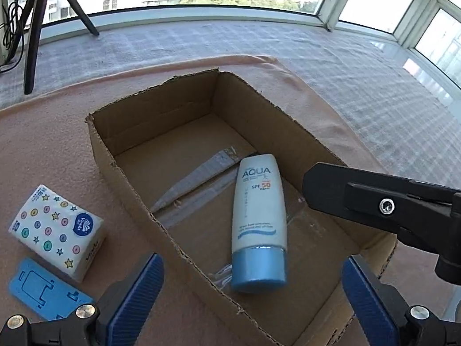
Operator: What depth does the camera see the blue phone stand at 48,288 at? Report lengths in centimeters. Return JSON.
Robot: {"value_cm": 15.8}
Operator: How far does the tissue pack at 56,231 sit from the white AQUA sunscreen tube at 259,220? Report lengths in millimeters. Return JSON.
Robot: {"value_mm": 167}
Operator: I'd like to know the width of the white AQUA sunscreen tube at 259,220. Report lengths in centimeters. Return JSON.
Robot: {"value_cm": 4.5}
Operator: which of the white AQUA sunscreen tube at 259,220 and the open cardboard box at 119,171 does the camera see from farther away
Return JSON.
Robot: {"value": "white AQUA sunscreen tube"}
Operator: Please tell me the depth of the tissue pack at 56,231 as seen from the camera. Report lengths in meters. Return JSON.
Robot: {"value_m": 0.168}
